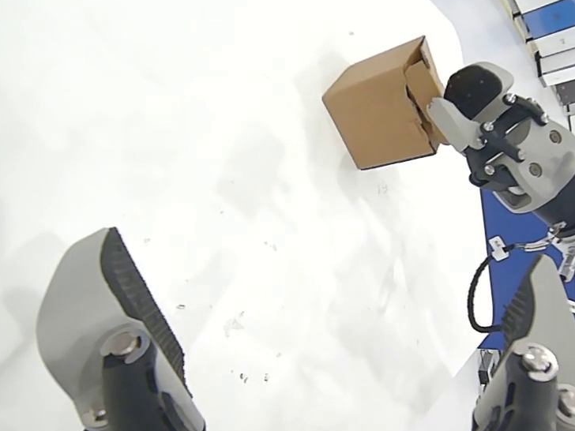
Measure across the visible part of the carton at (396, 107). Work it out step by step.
Actual size ≈ 9.8 cm
Opposite edges: (339, 132), (441, 89)
Size in pixels = √((441 − 339)² + (132 − 89)²) = 111 px
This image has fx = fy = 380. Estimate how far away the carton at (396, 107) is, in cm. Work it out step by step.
Distance = focal length × actual size / size in pixels = 380 × 9.8 / 111 = 33.5 cm
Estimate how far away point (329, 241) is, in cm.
33.4
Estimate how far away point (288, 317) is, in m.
0.28
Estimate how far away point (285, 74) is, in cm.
30.2
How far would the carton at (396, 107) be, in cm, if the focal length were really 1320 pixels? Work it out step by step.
Distance = focal length × actual size / size in pixels = 1320 × 9.8 / 111 = 116.5 cm
